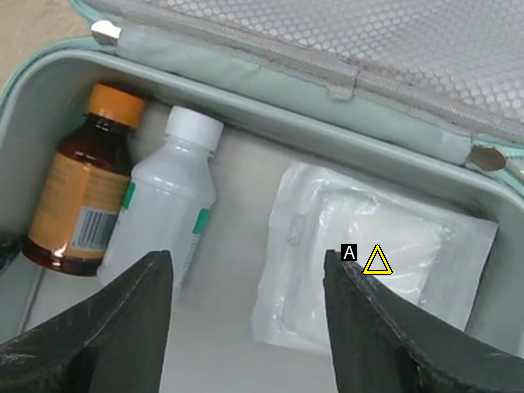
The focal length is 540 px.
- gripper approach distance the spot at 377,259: 3.0in
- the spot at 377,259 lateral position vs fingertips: Right by 2.7in
